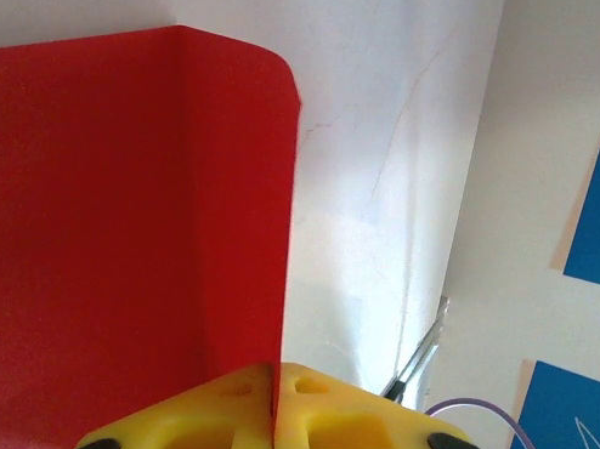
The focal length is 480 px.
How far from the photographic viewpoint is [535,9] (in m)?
0.56

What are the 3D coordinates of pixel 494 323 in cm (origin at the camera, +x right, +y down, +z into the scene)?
(26.5, 13.5, 67.4)

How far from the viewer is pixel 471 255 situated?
66.5 cm

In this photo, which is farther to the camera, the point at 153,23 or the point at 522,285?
the point at 522,285

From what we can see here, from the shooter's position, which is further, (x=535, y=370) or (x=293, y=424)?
(x=535, y=370)

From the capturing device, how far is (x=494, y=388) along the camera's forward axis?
69.9cm

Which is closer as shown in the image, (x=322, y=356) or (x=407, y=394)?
(x=322, y=356)

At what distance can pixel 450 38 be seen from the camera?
1.196 ft

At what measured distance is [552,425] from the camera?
2.205 ft

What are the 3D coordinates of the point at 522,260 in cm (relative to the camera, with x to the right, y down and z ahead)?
(28.6, 4.6, 63.6)

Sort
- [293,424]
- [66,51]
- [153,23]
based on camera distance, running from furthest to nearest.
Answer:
[153,23], [66,51], [293,424]

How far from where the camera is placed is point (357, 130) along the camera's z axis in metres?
0.25

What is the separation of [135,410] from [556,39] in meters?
0.60

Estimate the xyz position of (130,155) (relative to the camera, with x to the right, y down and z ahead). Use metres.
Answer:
(-0.043, -0.017, 0.117)

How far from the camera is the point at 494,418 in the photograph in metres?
0.70

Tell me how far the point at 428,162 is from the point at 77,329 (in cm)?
33.4

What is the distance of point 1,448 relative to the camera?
10.8cm

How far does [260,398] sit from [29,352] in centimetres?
6.4

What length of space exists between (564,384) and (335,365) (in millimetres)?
475

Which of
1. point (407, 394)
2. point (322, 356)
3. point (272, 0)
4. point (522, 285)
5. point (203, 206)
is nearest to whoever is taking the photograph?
point (203, 206)

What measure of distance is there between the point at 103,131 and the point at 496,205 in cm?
60.3

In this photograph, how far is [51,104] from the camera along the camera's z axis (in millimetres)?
96
